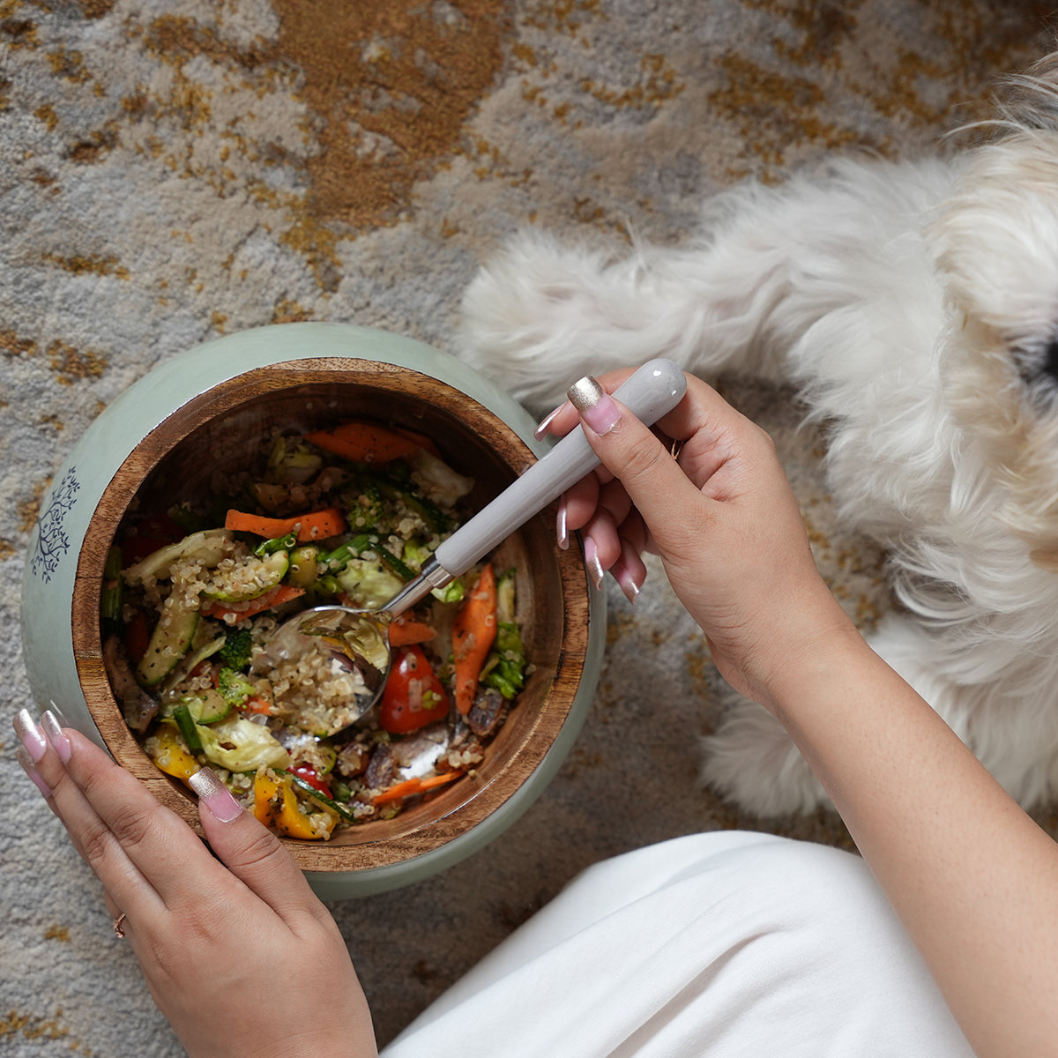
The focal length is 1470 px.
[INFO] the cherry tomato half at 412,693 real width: 1.1 inches.
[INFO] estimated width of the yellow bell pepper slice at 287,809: 0.6 inches.
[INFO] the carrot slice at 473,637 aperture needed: 0.7 inches.
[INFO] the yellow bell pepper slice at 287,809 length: 1.4 inches.
